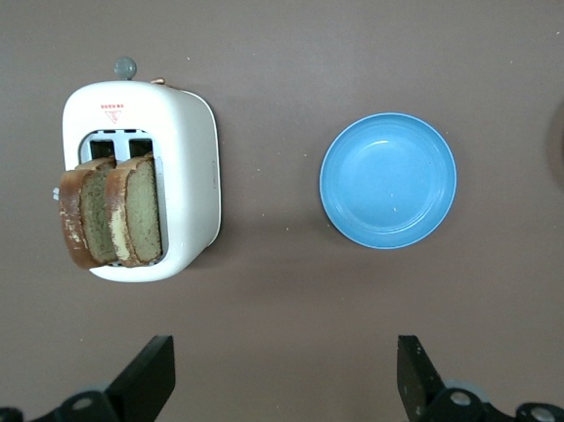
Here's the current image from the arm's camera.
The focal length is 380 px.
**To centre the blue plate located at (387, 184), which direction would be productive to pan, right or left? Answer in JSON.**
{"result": "right"}

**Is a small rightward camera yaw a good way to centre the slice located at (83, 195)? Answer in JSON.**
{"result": "no"}

